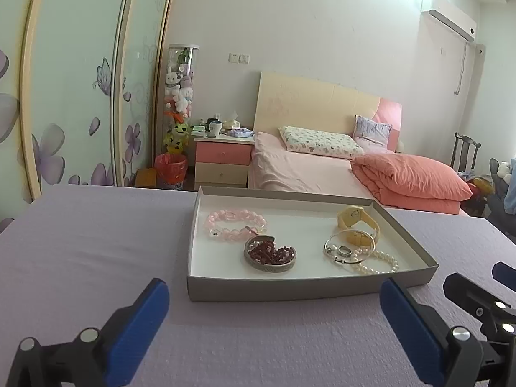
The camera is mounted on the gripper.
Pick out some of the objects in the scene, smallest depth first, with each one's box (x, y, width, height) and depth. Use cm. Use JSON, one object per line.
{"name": "shallow gray box", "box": [187, 187, 252, 115], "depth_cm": 23.3}
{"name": "silver bangle", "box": [323, 228, 53, 36], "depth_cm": 35.1}
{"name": "white pearl bracelet", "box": [350, 248, 49, 26], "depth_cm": 35.2}
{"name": "pink bead bracelet", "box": [205, 209, 62, 32], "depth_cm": 38.0}
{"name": "yellow watch", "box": [337, 206, 43, 41], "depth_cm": 41.7}
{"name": "folded pink quilt", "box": [351, 154, 120, 60], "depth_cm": 125.9}
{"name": "red trash bin", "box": [154, 153, 34, 37], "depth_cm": 178.0}
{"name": "floral pillow", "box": [278, 126, 86, 33], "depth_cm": 187.6}
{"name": "pink nightstand", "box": [192, 134, 62, 56], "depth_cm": 196.5}
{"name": "bed", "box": [248, 72, 153, 126], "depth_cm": 207.9}
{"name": "floral pillow", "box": [353, 115, 39, 35], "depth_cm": 219.7}

